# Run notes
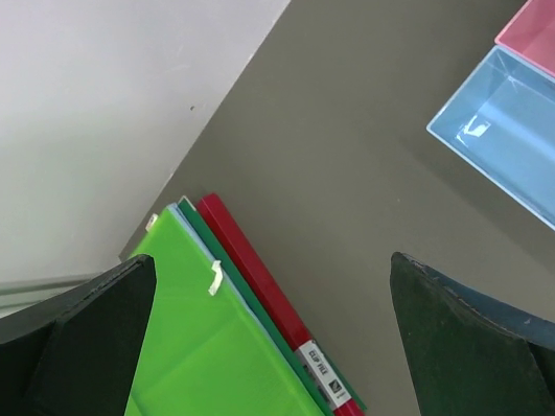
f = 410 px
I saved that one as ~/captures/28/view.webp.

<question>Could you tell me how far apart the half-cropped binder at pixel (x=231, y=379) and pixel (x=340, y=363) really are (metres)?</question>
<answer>0.118</answer>
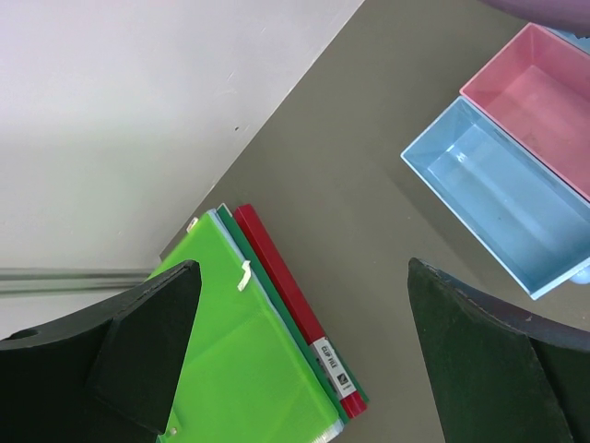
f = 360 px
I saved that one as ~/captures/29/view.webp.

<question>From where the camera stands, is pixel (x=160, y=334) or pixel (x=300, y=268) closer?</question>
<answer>pixel (x=160, y=334)</answer>
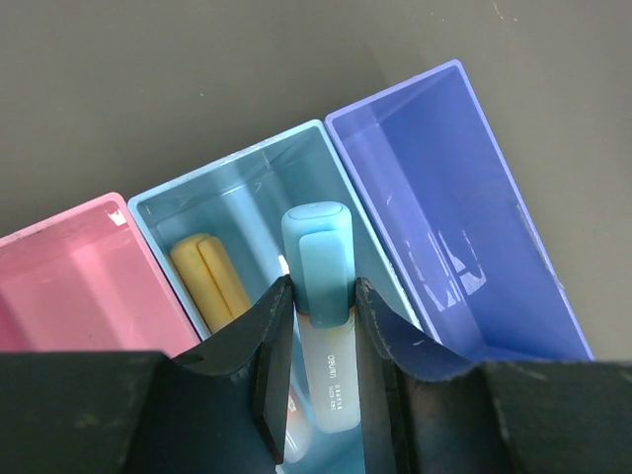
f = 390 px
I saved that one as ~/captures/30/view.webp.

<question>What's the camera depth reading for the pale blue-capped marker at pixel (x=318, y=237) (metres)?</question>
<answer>0.124</answer>
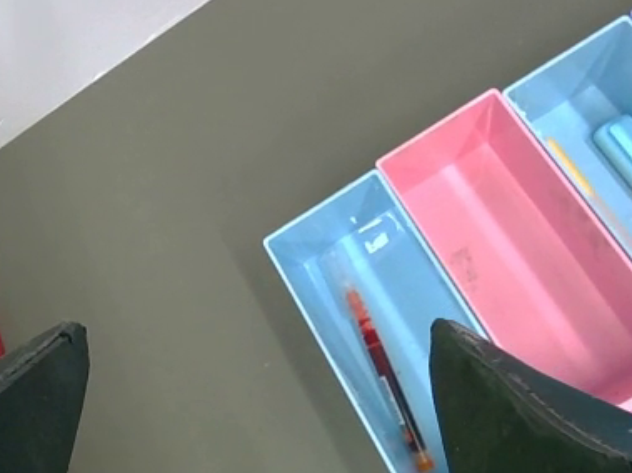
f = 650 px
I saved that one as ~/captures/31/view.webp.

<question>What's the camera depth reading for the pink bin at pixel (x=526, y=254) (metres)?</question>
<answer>0.398</answer>
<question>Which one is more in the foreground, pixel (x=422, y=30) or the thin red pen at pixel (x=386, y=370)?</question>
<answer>thin red pen at pixel (x=386, y=370)</answer>
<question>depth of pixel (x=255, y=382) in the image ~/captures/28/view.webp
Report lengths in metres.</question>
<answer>0.420</answer>
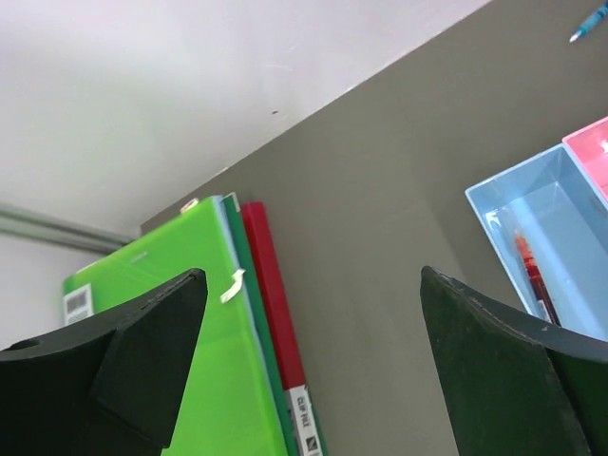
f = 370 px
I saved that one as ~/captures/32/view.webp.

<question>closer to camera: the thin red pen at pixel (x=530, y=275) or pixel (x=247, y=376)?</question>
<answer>thin red pen at pixel (x=530, y=275)</answer>
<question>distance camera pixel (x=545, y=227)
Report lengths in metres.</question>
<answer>0.314</answer>
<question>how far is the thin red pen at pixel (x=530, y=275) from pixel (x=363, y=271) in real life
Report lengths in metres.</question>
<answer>0.151</answer>
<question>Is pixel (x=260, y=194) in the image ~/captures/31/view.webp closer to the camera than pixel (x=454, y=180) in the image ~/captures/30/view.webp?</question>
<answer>no</answer>
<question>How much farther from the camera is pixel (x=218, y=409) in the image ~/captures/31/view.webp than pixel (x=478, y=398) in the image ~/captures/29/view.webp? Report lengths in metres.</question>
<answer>0.326</answer>
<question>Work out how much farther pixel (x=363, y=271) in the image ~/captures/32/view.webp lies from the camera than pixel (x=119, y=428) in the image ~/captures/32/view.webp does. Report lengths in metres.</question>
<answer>0.303</answer>
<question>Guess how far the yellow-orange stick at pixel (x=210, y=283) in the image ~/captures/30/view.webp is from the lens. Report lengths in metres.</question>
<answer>0.175</answer>
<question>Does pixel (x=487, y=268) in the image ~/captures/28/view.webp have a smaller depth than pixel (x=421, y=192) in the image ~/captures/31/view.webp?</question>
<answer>yes</answer>
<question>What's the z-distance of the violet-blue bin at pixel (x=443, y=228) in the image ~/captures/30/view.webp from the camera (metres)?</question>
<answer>0.228</answer>
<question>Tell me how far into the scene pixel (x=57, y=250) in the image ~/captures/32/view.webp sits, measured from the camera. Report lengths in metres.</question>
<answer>0.516</answer>
